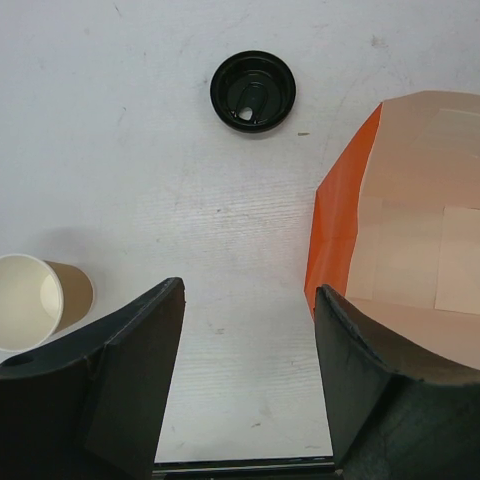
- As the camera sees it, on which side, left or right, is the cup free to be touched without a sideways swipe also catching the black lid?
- left
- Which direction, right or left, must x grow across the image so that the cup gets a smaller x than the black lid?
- right
